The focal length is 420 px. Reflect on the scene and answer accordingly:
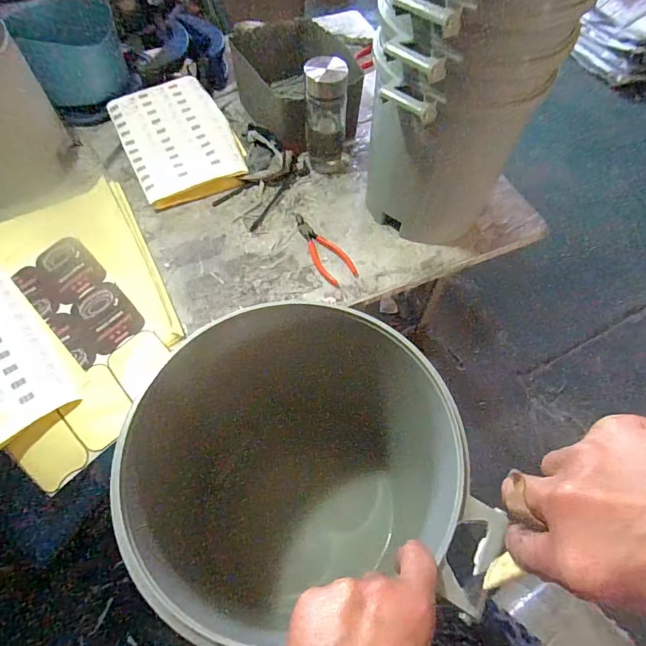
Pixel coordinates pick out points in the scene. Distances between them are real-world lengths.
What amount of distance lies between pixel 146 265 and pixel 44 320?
161mm

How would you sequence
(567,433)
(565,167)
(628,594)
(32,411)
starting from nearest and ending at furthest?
(628,594) < (32,411) < (567,433) < (565,167)

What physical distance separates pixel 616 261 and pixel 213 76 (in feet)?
4.988

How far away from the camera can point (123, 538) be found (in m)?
0.255

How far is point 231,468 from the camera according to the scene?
0.373 meters

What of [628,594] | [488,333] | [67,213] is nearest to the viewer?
[628,594]

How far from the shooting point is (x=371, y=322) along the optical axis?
0.337m

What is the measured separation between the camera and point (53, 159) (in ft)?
2.532

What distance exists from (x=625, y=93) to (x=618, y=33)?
273mm

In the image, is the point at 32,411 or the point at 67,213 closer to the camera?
the point at 32,411

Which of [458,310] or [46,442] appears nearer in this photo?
[46,442]

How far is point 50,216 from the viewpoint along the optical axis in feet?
2.394

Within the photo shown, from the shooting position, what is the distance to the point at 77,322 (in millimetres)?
620

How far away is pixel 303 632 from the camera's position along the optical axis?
0.692ft

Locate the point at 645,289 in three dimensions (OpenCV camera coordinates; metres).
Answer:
(1.157, -0.122, 1.465)

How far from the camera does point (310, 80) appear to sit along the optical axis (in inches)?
26.21

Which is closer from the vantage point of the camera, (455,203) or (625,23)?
(455,203)

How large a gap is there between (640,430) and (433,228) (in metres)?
0.564

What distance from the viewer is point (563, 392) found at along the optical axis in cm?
121.9

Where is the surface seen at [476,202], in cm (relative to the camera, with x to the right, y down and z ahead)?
(24.6, -19.4, 66.3)

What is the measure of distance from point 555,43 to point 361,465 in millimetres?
525

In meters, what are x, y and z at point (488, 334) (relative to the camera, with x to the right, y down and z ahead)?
(0.522, 0.034, 1.307)

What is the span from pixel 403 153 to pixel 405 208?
0.337 ft
